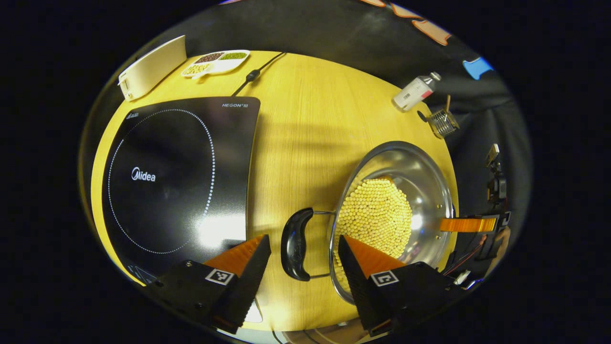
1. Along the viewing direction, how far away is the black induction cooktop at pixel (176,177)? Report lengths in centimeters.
The black induction cooktop at pixel (176,177) sits about 11.9 centimeters away.
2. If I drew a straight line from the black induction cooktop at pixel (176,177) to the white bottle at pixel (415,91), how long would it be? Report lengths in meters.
Somewhere around 0.482 meters.
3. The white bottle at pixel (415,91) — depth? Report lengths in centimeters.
Close to 24.3 centimeters.
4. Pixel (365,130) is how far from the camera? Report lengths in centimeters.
Roughly 26.1 centimeters from the viewpoint.
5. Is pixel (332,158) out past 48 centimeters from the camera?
no
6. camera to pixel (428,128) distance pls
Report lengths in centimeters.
About 36.0 centimeters from the camera.
